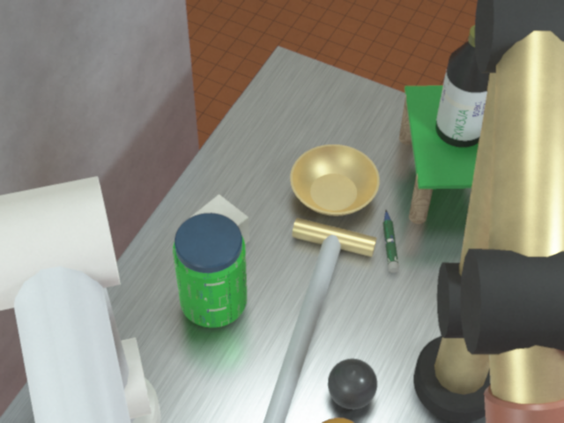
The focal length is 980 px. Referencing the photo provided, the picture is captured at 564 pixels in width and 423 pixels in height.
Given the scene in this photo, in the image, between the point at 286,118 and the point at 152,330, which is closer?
the point at 152,330

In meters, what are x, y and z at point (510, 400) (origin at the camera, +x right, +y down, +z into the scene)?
(0.172, 0.142, 0.736)

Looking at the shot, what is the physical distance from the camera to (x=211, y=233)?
3.799ft

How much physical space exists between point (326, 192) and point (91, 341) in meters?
0.701

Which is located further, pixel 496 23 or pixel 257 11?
pixel 257 11

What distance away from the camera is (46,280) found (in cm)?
70.8

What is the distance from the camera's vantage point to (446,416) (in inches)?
45.49

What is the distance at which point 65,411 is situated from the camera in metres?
0.684

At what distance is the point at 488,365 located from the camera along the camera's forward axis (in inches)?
43.71

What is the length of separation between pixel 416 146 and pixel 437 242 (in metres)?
0.133

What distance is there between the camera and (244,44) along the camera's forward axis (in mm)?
2707

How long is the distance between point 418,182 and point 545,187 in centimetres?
51.9

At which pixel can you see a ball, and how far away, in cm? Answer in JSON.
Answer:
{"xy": [352, 383], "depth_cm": 113.3}

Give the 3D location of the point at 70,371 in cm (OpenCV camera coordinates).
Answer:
(-15.0, 11.3, 69.2)

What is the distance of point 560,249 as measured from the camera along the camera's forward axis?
73.6 centimetres

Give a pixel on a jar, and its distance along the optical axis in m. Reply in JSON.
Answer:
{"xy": [211, 269], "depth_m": 1.134}

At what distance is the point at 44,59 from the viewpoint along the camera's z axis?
4.201 feet

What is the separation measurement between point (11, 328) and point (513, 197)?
95.2cm

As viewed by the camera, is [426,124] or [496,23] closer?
[496,23]
